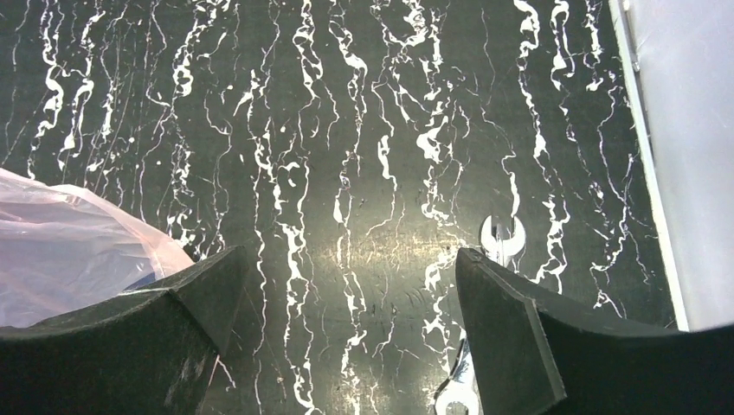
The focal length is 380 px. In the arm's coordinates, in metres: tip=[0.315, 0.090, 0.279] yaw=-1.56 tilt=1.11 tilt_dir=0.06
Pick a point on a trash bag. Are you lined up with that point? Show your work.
Trash bag: pixel (82, 252)
Going straight down, the gripper lands at: (379, 285)
Error right in the picture: about -0.170 m
Error up in the picture: about 0.011 m
Picture right, in the arm's axes = (cos(yaw), sin(yaw)) = (cos(-1.56), sin(-1.56)) = (0.011, -1.000)
Picture up, in the arm's axes = (-sin(yaw), cos(yaw)) = (1.000, 0.011)
Move = error right * picture right + error up * picture up = -0.170 * (0.011, -1.000) + 0.011 * (1.000, 0.011) = (0.009, 0.170) m
Target = tip + move = (0.315, 0.090) + (0.009, 0.170) = (0.324, 0.260) m
Length of the move = sqrt(0.009^2 + 0.170^2) = 0.170 m
Lined up (within 0.02 m)? 0.170 >= 0.02, so no
